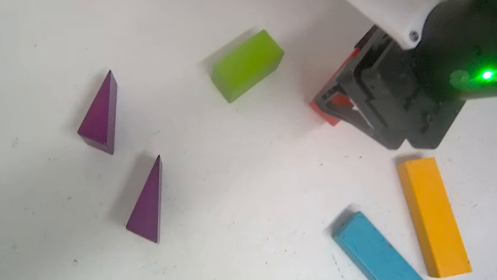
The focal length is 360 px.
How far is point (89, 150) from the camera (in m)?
0.314
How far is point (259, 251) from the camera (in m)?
0.296
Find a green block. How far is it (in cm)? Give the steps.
Location: (248, 64)
Opposite edges: (217, 87), (275, 43)
Apparent size = sqrt((275 - 217)**2 + (87 - 43)**2) = 73 px
True size ~ 6.5 cm
Depth = focal length * true size / apparent size = 360 * 6.5 / 73 = 32.1 cm
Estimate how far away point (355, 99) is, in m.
0.229
